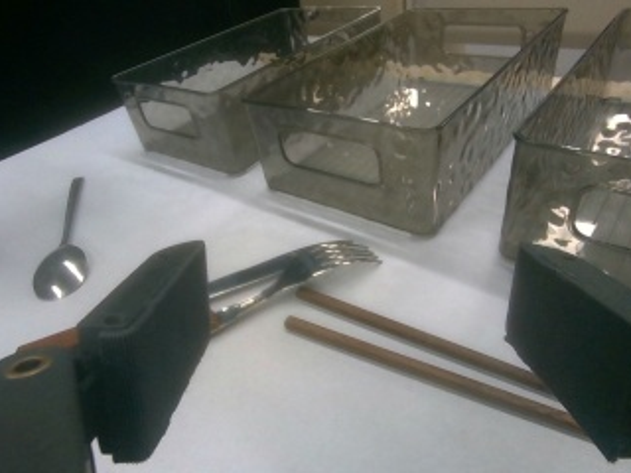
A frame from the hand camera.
What's the distance to the spot at (279, 38) from the camera position (m)? Depth: 0.566 metres.
Measure the spot at (68, 237) to the spot at (363, 393), straight line. Answer in m. Around 0.272 metres, point to point.
How do the spot at (606, 79) and the spot at (604, 186) compare, which is closer to the camera? Should be the spot at (604, 186).
Report the depth value at the spot at (68, 237). Answer in m. Approximately 0.342 metres.
For this image, is the spot at (507, 355) less than 0.4 metres away from the camera? yes
